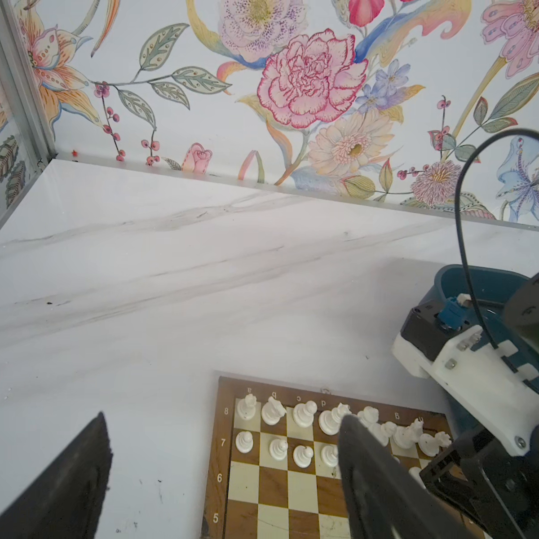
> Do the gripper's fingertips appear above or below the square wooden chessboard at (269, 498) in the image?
above
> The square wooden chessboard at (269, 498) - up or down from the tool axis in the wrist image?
down
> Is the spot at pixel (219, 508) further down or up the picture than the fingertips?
down
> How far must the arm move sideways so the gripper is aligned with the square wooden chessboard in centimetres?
3.9 centimeters to the right
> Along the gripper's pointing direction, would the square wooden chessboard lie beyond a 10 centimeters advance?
no
